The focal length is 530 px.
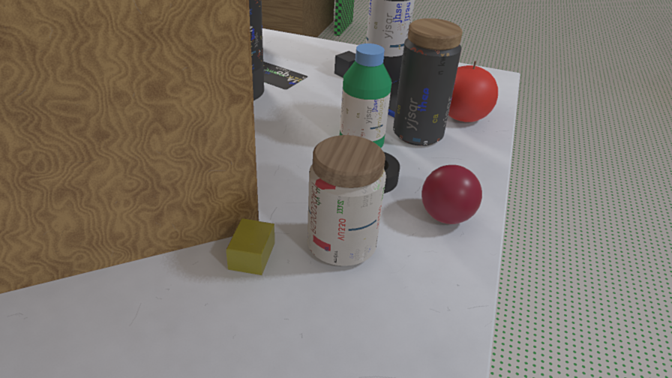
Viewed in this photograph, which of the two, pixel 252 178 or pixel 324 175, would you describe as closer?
pixel 324 175

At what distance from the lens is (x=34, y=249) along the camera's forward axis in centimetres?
40.8

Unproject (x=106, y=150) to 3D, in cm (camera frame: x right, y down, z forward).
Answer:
(-16.7, -2.8, 38.7)

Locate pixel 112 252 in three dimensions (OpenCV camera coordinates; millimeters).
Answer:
(-185, 53, 440)

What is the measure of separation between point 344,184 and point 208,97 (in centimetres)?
12.1

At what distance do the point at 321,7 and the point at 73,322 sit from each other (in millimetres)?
2601

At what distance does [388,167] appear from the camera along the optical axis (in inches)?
22.11

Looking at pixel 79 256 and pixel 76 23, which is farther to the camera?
pixel 79 256

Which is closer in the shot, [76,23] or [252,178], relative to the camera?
[76,23]

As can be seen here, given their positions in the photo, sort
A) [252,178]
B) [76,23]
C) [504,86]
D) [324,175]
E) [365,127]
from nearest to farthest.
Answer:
[76,23] < [324,175] < [252,178] < [365,127] < [504,86]

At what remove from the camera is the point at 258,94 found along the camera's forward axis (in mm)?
698

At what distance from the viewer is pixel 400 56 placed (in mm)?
740

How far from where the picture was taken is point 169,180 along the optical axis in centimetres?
42.4

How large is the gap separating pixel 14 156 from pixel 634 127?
2.37 m

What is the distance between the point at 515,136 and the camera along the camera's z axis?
211.1 cm

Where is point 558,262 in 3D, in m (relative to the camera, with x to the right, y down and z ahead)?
(0.645, 0.214, 1.542)

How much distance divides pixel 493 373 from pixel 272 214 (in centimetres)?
92.9

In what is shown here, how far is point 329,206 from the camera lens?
1.376ft

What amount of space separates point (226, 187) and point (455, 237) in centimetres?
21.6

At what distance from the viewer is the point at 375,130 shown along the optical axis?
23.40 inches

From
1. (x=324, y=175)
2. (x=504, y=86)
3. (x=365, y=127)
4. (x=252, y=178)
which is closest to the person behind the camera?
(x=324, y=175)

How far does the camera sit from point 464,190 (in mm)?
479

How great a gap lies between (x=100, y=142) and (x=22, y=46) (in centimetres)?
8.1
